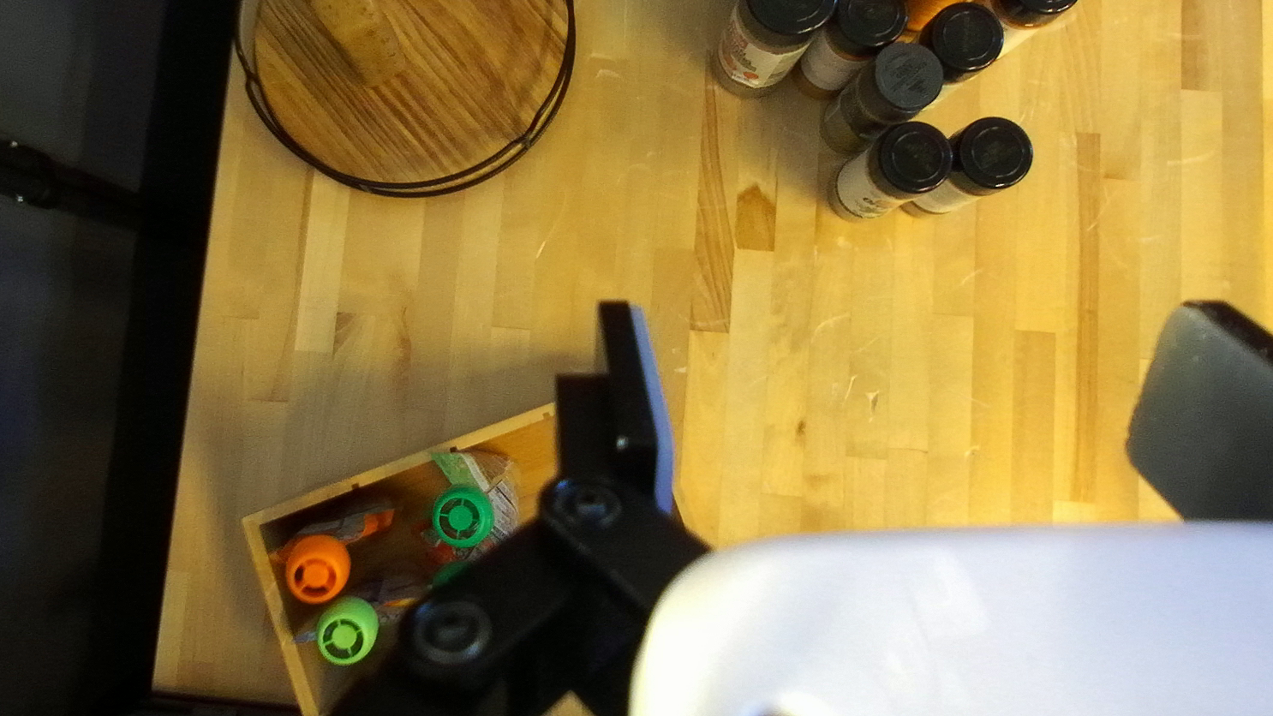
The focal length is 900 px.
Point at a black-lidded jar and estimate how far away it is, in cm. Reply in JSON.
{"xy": [894, 87], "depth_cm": 54.0}
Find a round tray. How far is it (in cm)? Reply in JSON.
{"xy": [426, 133], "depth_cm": 64.0}
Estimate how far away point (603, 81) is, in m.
0.664
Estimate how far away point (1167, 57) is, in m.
0.647
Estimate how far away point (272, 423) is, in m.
0.646
